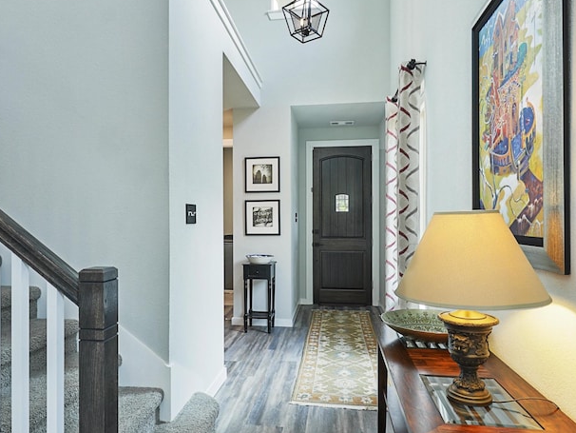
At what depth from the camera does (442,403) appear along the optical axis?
42.3 inches

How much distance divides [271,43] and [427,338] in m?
3.97

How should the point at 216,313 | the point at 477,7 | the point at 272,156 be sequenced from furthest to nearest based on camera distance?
the point at 272,156
the point at 216,313
the point at 477,7

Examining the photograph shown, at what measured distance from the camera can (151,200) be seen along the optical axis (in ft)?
6.43

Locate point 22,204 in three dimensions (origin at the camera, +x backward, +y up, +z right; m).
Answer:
(-2.09, 0.07, -1.43)

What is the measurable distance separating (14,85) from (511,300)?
8.20ft

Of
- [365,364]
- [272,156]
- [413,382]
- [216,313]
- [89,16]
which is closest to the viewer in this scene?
[413,382]

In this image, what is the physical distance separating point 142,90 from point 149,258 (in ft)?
2.80

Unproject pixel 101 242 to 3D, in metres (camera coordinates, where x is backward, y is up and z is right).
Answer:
(-2.02, -0.13, -0.97)

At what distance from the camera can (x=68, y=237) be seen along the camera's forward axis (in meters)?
2.05

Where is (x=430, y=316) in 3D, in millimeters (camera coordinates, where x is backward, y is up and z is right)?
(-1795, -454, 647)

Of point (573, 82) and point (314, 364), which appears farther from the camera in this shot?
point (314, 364)

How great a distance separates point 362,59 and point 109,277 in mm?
4038

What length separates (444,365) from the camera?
1.36 m

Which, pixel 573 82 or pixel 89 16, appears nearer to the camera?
pixel 573 82

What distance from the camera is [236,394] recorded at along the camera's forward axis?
2.80 m

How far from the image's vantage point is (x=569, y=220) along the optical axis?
1.02 m

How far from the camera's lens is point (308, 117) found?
197 inches

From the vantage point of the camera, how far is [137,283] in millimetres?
1985

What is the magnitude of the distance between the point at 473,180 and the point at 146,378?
1805 mm

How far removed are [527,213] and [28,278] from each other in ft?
5.00

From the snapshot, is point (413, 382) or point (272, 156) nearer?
point (413, 382)

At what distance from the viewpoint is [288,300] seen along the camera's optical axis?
15.2 feet
